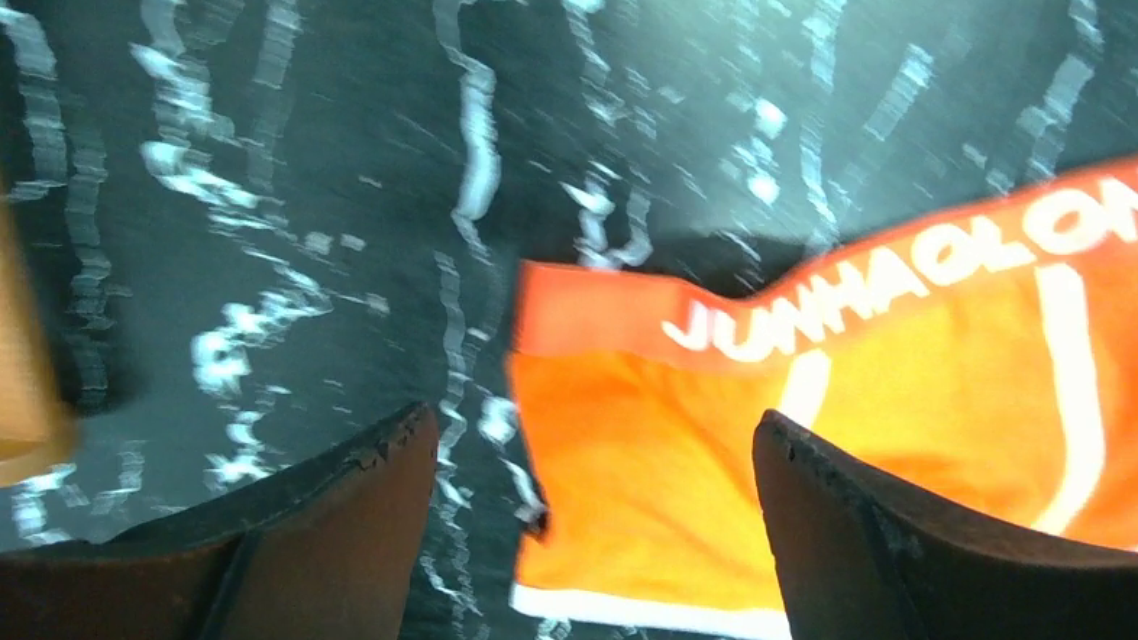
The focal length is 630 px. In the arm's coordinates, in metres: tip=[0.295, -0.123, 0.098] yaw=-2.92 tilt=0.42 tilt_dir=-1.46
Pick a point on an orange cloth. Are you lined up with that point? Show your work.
Orange cloth: at (995, 346)
Spot straight below the gripper: (585, 307)
Gap right in the picture: about 0.149 m
Gap up in the picture: about -0.018 m
Picture right, in the arm's axes = (cos(yaw), sin(yaw)) = (cos(-2.92), sin(-2.92)) = (-0.976, -0.220)
Picture up, in the arm's axes = (-sin(yaw), cos(yaw)) = (0.220, -0.976)
Move = gap right * picture right + gap up * picture up = 0.149 * (-0.976, -0.220) + (-0.018) * (0.220, -0.976) = (-0.149, -0.015) m
Goal = tip + move = (0.295, -0.123) + (-0.149, -0.015) = (0.146, -0.138) m
Length of the move = sqrt((-0.149)^2 + (-0.015)^2) = 0.150 m
Lined up (within 0.02 m)? 0.150 >= 0.02, so no
